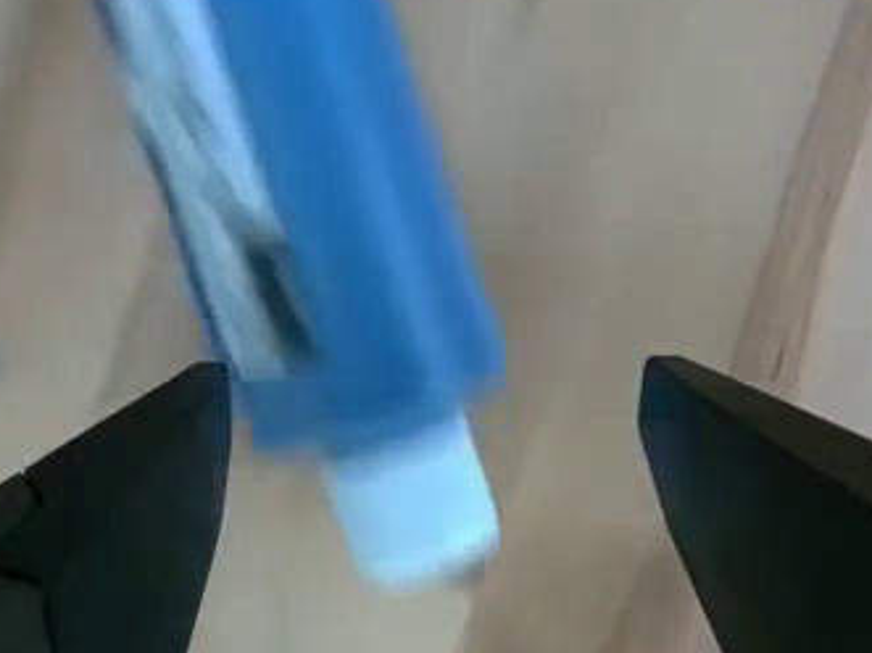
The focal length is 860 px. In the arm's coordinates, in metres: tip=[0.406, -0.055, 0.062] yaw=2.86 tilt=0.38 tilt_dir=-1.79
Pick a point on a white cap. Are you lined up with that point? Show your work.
White cap: pixel (407, 517)
Going straight down, the gripper lands at: (444, 385)
Error right in the picture ~ -0.006 m
Error up in the picture ~ -0.023 m
Picture right, in the arm's axes = (cos(yaw), sin(yaw)) = (cos(2.86), sin(2.86)) = (-0.961, 0.278)
Picture up, in the arm's axes = (-sin(yaw), cos(yaw)) = (-0.278, -0.961)
Move = error right * picture right + error up * picture up = -0.006 * (-0.961, 0.278) + (-0.023) * (-0.278, -0.961) = (0.012, 0.020) m
Goal = tip + move = (0.406, -0.055) + (0.012, 0.020) = (0.418, -0.035) m
Distance to move = sqrt(0.012**2 + 0.020**2) = 0.023 m
Lined up (within 0.02 m)? 0.023 >= 0.02, so no
